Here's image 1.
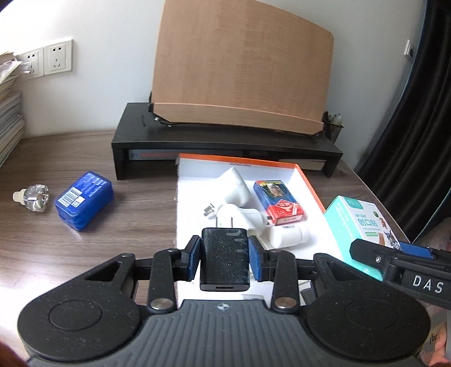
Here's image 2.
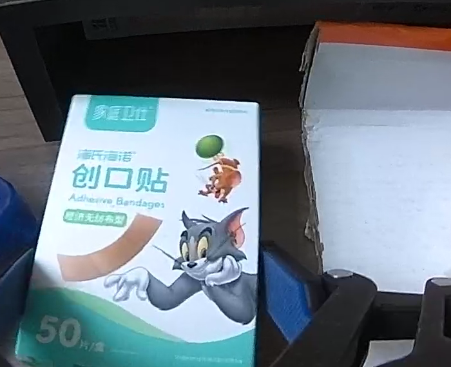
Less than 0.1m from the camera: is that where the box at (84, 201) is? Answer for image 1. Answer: nope
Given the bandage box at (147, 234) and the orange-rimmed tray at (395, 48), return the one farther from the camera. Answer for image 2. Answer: the orange-rimmed tray
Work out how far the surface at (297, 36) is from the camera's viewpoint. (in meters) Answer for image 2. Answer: 0.236m
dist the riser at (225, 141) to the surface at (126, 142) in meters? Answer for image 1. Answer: 0.166m
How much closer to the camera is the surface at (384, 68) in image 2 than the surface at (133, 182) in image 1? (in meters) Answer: 0.157m
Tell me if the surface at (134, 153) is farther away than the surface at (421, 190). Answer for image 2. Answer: nope
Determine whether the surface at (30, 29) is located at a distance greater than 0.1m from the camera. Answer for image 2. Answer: yep
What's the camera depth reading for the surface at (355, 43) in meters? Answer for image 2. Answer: 0.176m
